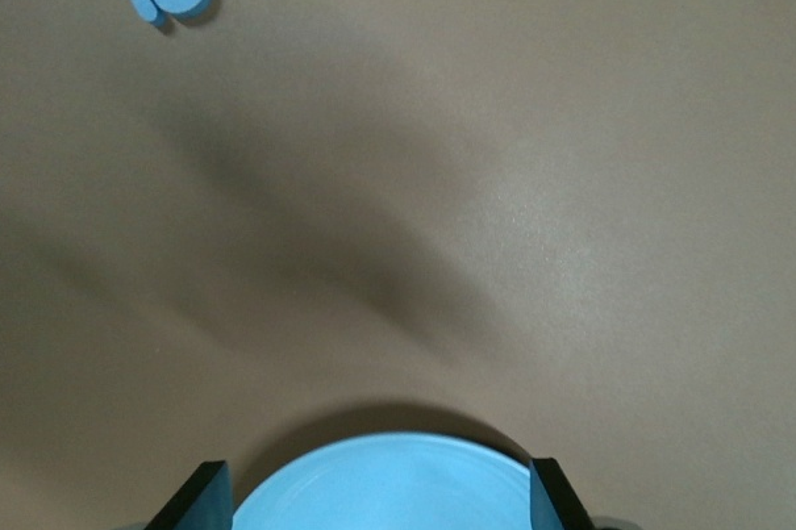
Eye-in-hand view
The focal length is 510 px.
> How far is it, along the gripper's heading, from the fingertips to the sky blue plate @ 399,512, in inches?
3.4 inches
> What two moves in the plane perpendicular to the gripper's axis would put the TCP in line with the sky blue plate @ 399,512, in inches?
right by 0.1 inches, then down by 2.7 inches
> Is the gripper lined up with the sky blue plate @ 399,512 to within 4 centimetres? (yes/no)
no
